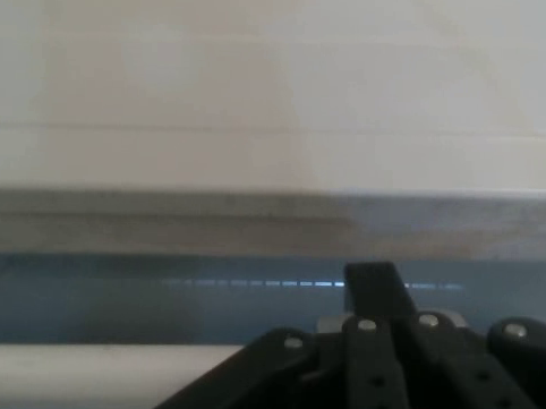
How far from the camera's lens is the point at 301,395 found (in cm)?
12.7

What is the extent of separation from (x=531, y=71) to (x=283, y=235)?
92mm

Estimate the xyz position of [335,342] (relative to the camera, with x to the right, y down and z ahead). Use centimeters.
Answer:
(1.2, 2.7, 13.6)

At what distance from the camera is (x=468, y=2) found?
0.731 ft

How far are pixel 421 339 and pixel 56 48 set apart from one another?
0.143 metres

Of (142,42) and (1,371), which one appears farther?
(142,42)

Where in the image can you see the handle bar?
(56, 372)

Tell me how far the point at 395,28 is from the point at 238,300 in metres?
0.301

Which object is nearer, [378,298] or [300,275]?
[378,298]

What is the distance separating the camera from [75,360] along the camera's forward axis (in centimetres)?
18.0

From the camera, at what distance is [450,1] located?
0.730 ft

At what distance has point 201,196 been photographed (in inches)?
7.82

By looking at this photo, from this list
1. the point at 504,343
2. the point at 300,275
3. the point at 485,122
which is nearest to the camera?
the point at 504,343

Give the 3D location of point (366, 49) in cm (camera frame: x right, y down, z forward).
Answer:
(2.9, -4.9, 21.5)

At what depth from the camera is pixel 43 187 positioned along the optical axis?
19.4cm

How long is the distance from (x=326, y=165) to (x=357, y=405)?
0.103m

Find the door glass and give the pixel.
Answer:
(111, 296)

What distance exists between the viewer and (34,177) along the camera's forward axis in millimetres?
194

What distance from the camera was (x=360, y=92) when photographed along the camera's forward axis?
0.209m
